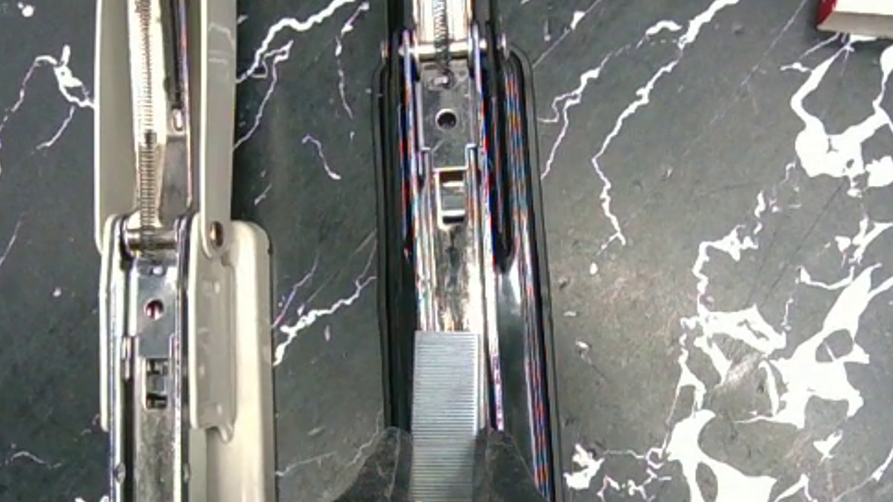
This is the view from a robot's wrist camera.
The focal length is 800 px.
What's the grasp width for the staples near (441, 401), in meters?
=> I'd put it at 0.013 meters.
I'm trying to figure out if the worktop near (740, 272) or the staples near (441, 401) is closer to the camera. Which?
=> The nearer one is the staples.
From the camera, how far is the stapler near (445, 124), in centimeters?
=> The camera is 16.4 centimeters from the stapler near (445, 124).
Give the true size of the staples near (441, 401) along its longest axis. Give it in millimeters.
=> 31 millimeters or so.
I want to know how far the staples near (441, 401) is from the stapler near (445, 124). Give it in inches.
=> About 2.3 inches.
